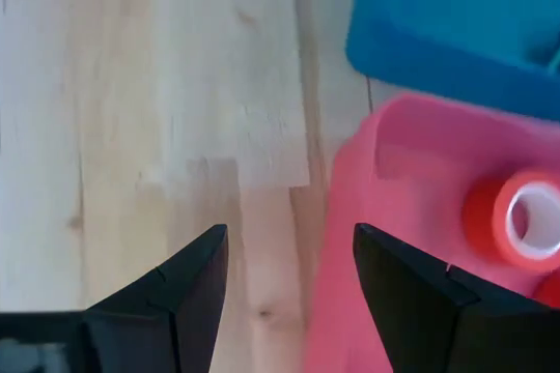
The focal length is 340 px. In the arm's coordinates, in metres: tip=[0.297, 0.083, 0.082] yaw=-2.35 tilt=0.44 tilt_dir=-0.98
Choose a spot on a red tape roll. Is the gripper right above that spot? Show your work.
Red tape roll: at (536, 252)
Where the gripper would land: (268, 226)
Error right in the image ≈ 0.158 m
Error up in the image ≈ -0.015 m
Image right, in the arm's axes = (cos(yaw), sin(yaw)) = (cos(-2.35), sin(-2.35)) = (-0.703, -0.711)
Image up, in the arm's axes = (-sin(yaw), cos(yaw)) = (0.711, -0.703)
Move = error right × image right + error up × image up = 0.158 × (-0.703, -0.711) + (-0.015) × (0.711, -0.703) = (-0.122, -0.102) m
Goal = tip + move = (0.297, 0.083) + (-0.122, -0.102) = (0.175, -0.019) m
Distance to move = √((-0.122)² + (-0.102)²) = 0.159 m
Lined up (within 0.02 m)? 0.159 ≥ 0.02, so no
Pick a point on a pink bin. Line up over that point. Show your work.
Pink bin: at (430, 143)
Where the gripper would land: (268, 226)
Error right in the image ≈ 0.099 m
Error up in the image ≈ 0.051 m
Image right, in the arm's axes = (cos(yaw), sin(yaw)) = (cos(-2.35), sin(-2.35)) = (-0.703, -0.711)
Image up, in the arm's axes = (-sin(yaw), cos(yaw)) = (0.711, -0.703)
Move = error right × image right + error up × image up = 0.099 × (-0.703, -0.711) + 0.051 × (0.711, -0.703) = (-0.033, -0.106) m
Goal = tip + move = (0.297, 0.083) + (-0.033, -0.106) = (0.264, -0.023) m
Distance to move = √((-0.033)² + (-0.106)²) = 0.111 m
Lined up to begin with (within 0.02 m)? 0.111 ≥ 0.02, so no
